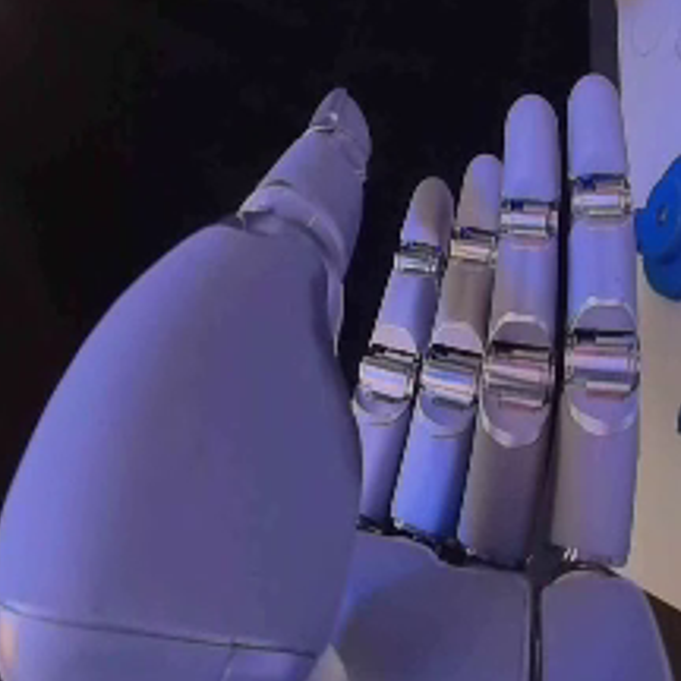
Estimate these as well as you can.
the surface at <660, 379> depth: 19 centimetres
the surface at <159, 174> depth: 61 centimetres
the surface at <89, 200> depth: 62 centimetres
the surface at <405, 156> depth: 58 centimetres
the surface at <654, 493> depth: 18 centimetres
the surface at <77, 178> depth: 63 centimetres
